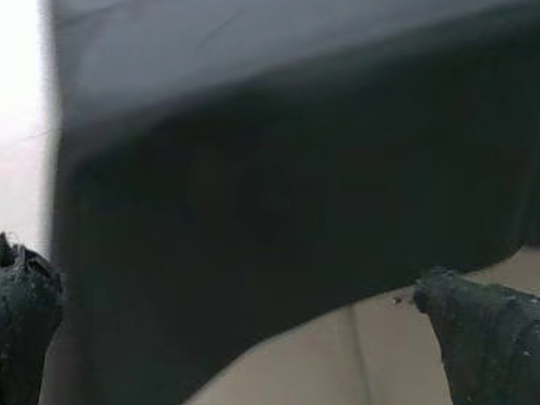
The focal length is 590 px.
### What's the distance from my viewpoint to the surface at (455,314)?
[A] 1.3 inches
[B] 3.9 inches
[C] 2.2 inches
B

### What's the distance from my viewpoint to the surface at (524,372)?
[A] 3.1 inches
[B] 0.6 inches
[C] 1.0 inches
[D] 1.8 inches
A

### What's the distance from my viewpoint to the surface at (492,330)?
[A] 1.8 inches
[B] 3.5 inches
B

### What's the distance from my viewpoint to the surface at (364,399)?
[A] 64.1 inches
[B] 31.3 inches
B

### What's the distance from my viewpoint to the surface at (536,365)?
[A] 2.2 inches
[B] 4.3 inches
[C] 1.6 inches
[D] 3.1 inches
D

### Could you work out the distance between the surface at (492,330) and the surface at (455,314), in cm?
1.1 centimeters.

